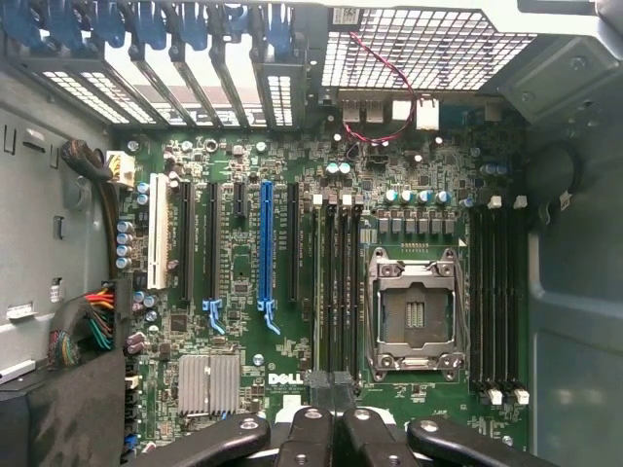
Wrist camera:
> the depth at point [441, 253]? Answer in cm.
30.6
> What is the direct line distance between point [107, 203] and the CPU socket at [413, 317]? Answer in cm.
25.1
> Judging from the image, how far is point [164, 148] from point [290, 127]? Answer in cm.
10.1
